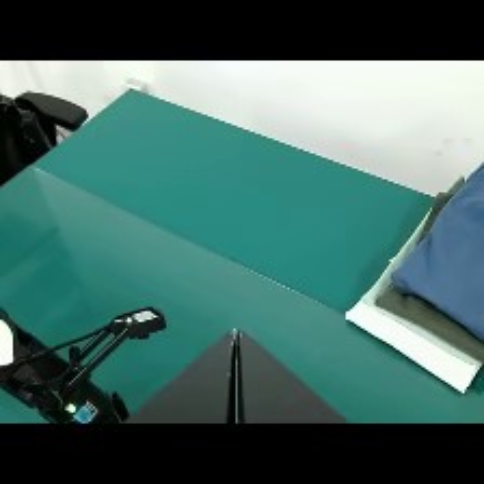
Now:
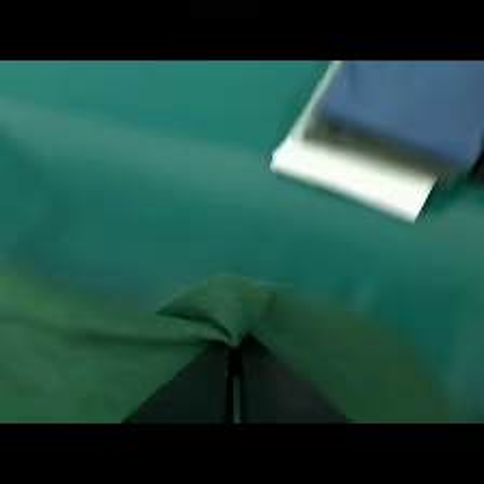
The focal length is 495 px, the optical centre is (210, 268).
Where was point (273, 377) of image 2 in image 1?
on the gripper
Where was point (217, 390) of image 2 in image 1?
on the gripper
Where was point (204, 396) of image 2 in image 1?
on the gripper
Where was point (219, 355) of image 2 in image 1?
on the gripper
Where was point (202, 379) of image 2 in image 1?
on the gripper
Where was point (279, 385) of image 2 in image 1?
on the gripper
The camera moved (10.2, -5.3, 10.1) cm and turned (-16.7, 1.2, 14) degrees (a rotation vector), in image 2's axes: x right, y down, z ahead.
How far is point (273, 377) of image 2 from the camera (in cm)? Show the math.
Match in image 1: it moves with the camera, so can't triangulate
Depth ≈ 12.7 cm
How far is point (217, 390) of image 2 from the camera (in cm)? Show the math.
Match in image 1: it moves with the camera, so can't triangulate
Depth ≈ 12.3 cm
